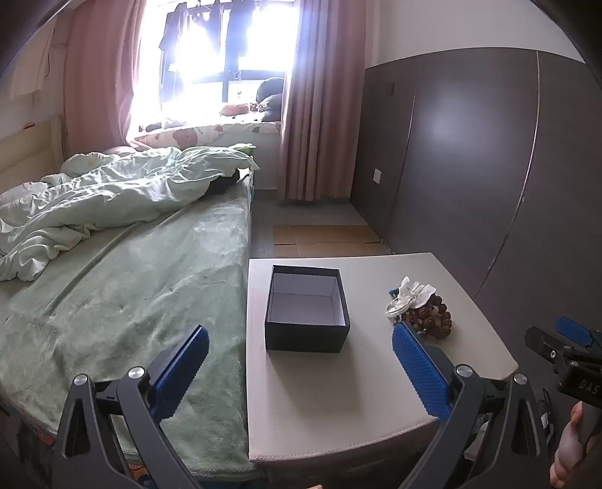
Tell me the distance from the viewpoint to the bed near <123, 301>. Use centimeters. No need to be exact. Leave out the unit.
33

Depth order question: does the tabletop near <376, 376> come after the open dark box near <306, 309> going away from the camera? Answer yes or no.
no

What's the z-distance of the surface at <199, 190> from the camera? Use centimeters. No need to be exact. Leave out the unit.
70

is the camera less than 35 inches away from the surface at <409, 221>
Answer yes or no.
no

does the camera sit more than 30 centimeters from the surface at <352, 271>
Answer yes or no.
yes

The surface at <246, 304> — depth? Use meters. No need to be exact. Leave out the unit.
0.39

